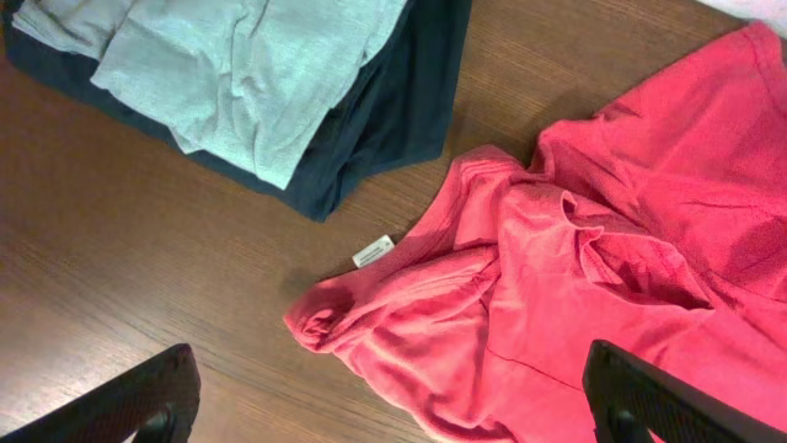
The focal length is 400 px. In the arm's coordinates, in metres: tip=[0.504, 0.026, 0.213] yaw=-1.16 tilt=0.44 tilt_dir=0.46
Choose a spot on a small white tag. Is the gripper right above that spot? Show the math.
Small white tag: pixel (373, 252)
Going straight down, the gripper lands at: (400, 260)
Error right in the picture: about -0.021 m
Error up in the picture: about 0.006 m
Picture right, in the arm's axes = (cos(yaw), sin(yaw)) = (cos(-1.16), sin(-1.16)) = (0.399, -0.917)
Picture up, in the arm's axes = (-sin(yaw), cos(yaw)) = (0.917, 0.399)
Move = error right * picture right + error up * picture up = -0.021 * (0.399, -0.917) + 0.006 * (0.917, 0.399) = (-0.003, 0.022) m
Target = tip + move = (0.504, 0.026) + (-0.003, 0.022) = (0.501, 0.048) m
Length of the move = sqrt((-0.003)^2 + 0.022^2) = 0.022 m
Lined up (within 0.02 m)? 0.022 >= 0.02, so no
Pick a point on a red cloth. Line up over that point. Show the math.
Red cloth: pixel (612, 245)
Going straight down, the gripper lands at: (400, 260)
Error right in the picture: about 0.160 m
Error up in the picture: about 0.014 m
Picture right, in the arm's axes = (cos(yaw), sin(yaw)) = (cos(-1.16), sin(-1.16)) = (0.399, -0.917)
Picture up, in the arm's axes = (-sin(yaw), cos(yaw)) = (0.917, 0.399)
Move = error right * picture right + error up * picture up = 0.160 * (0.399, -0.917) + 0.014 * (0.917, 0.399) = (0.077, -0.141) m
Target = tip + move = (0.504, 0.026) + (0.077, -0.141) = (0.581, -0.115) m
Length of the move = sqrt(0.077^2 + (-0.141)^2) = 0.161 m
Lined up before moving (within 0.02 m)? 0.161 >= 0.02, so no
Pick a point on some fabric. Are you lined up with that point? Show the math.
Fabric: pixel (381, 133)
Going straight down, the gripper lands at: (400, 260)
Error right in the picture: about -0.014 m
Error up in the picture: about 0.093 m
Picture right, in the arm's axes = (cos(yaw), sin(yaw)) = (cos(-1.16), sin(-1.16)) = (0.399, -0.917)
Picture up, in the arm's axes = (-sin(yaw), cos(yaw)) = (0.917, 0.399)
Move = error right * picture right + error up * picture up = -0.014 * (0.399, -0.917) + 0.093 * (0.917, 0.399) = (0.080, 0.050) m
Target = tip + move = (0.504, 0.026) + (0.080, 0.050) = (0.584, 0.076) m
Length of the move = sqrt(0.080^2 + 0.050^2) = 0.094 m
Lined up (within 0.02 m)? 0.094 >= 0.02, so no
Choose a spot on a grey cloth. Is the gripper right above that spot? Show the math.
Grey cloth: pixel (230, 68)
Going straight down, the gripper lands at: (400, 260)
Error right in the picture: about -0.102 m
Error up in the picture: about 0.123 m
Picture right, in the arm's axes = (cos(yaw), sin(yaw)) = (cos(-1.16), sin(-1.16)) = (0.399, -0.917)
Picture up, in the arm's axes = (-sin(yaw), cos(yaw)) = (0.917, 0.399)
Move = error right * picture right + error up * picture up = -0.102 * (0.399, -0.917) + 0.123 * (0.917, 0.399) = (0.072, 0.143) m
Target = tip + move = (0.504, 0.026) + (0.072, 0.143) = (0.576, 0.169) m
Length of the move = sqrt(0.072^2 + 0.143^2) = 0.160 m
Lined up (within 0.02 m)? 0.160 >= 0.02, so no
